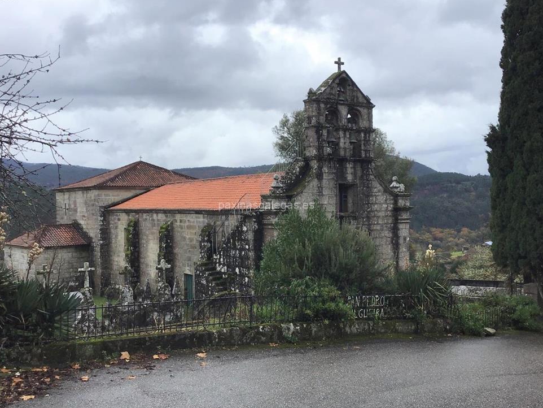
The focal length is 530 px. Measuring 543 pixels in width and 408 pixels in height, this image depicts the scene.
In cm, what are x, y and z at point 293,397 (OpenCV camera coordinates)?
(30, 263, 725)

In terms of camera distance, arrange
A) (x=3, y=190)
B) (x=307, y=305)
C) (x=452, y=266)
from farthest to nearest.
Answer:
(x=452, y=266)
(x=307, y=305)
(x=3, y=190)

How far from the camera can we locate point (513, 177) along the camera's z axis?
49.6 feet

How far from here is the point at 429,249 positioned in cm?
2637

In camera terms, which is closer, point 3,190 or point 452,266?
point 3,190

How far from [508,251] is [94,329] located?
11.5 m

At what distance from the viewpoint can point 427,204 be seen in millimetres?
62583

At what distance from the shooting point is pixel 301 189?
16886 mm

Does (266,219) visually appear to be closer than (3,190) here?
No

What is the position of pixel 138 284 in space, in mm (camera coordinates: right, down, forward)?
(-6183, 3740, 24774)

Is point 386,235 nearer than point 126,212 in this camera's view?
Yes

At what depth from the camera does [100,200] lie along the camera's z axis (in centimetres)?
2890

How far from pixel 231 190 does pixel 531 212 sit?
10875 mm

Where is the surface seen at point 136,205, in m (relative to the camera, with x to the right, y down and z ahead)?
(-6.71, 0.07, 26.45)

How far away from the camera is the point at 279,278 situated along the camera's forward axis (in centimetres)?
1199

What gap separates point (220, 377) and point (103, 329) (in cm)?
249

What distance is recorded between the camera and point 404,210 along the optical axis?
18779 millimetres

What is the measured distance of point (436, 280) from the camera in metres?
12.1

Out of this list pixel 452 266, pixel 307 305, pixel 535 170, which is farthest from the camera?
pixel 452 266

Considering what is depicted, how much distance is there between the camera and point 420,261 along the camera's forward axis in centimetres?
2501

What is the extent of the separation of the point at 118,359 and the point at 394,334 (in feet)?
18.9

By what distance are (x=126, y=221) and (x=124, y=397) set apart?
20.4 metres

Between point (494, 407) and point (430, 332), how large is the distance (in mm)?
4584
